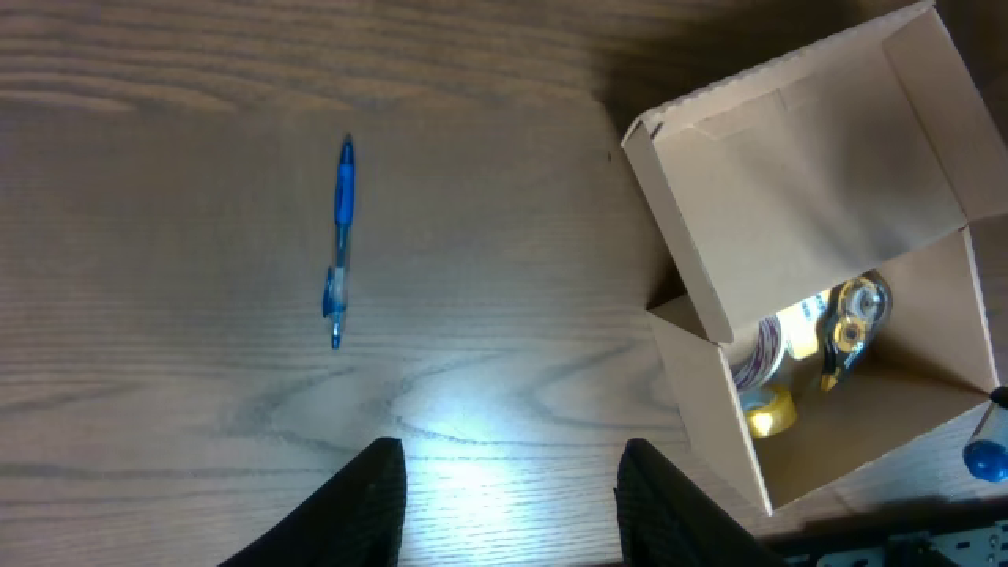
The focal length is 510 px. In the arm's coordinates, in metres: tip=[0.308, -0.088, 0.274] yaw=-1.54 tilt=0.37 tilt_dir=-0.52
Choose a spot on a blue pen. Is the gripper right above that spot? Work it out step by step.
Blue pen: at (334, 296)
Where the gripper would land: (427, 275)
Gap right in the picture ≈ -0.064 m
Gap up in the picture ≈ -0.014 m
Picture right, in the arm's axes = (cos(yaw), sin(yaw)) = (cos(-1.54), sin(-1.54)) = (0.031, -1.000)
Picture up, in the arm's axes = (-sin(yaw), cos(yaw)) = (1.000, 0.031)
Move = gap right · picture right + gap up · picture up = -0.064 · (0.031, -1.000) + (-0.014) · (1.000, 0.031) = (-0.016, 0.064) m
Target = tip + move = (0.308, -0.088) + (-0.016, 0.064) = (0.292, -0.024) m
Length of the move = √((-0.016)² + 0.064²) = 0.066 m
Lined up (within 0.02 m)? 0.066 ≥ 0.02, so no
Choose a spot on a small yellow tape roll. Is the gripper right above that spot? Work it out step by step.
Small yellow tape roll: at (767, 403)
Where the gripper would land: (427, 275)
Gap right in the picture ≈ 0.256 m
Gap up in the picture ≈ -0.099 m
Picture right, in the arm's axes = (cos(yaw), sin(yaw)) = (cos(-1.54), sin(-1.54)) = (0.031, -1.000)
Picture up, in the arm's axes = (-sin(yaw), cos(yaw)) = (1.000, 0.031)
Move = gap right · picture right + gap up · picture up = 0.256 · (0.031, -1.000) + (-0.099) · (1.000, 0.031) = (-0.091, -0.259) m
Target = tip + move = (0.308, -0.088) + (-0.091, -0.259) = (0.217, -0.347) m
Length of the move = √((-0.091)² + (-0.259)²) = 0.275 m
Lined up (within 0.02 m)? 0.275 ≥ 0.02, so no
